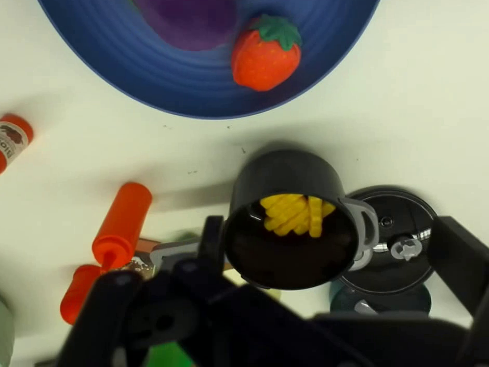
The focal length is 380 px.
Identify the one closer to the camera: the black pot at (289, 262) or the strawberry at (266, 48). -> the strawberry
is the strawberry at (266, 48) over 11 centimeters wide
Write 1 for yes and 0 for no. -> 0
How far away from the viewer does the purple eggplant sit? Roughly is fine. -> ~30 centimeters
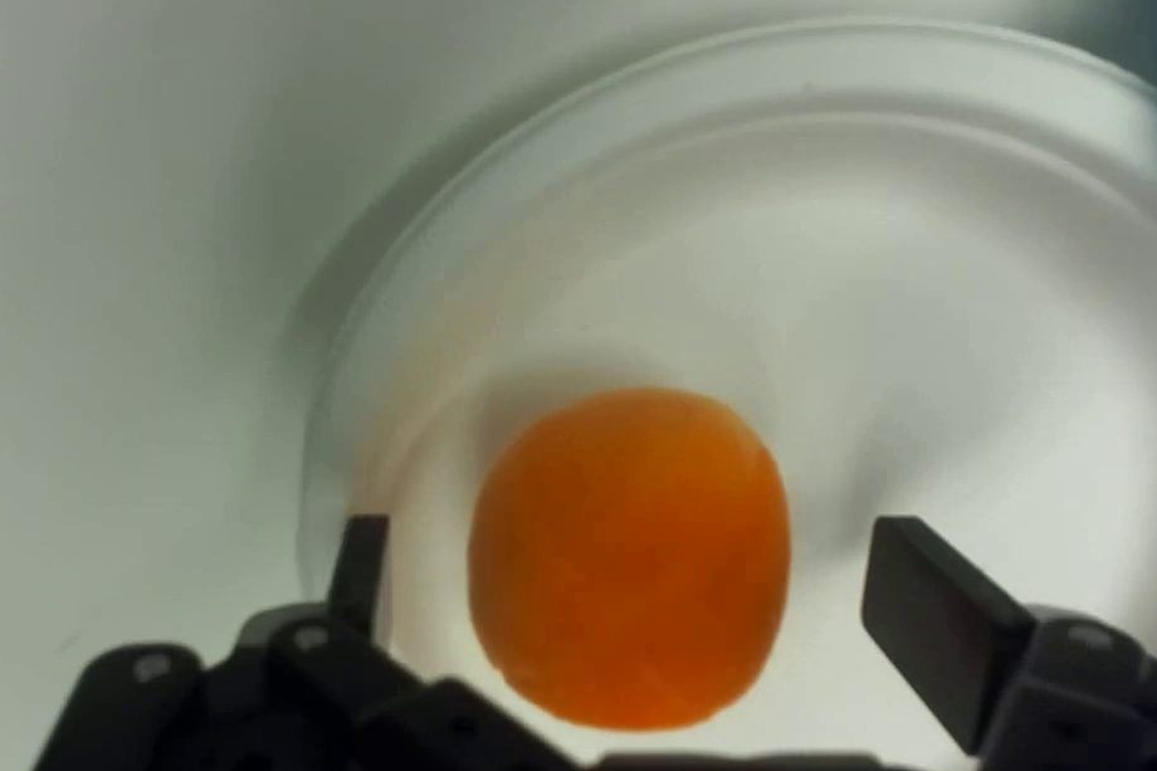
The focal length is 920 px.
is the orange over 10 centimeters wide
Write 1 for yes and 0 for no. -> 0
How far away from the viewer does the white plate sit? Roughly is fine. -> ~15 centimeters
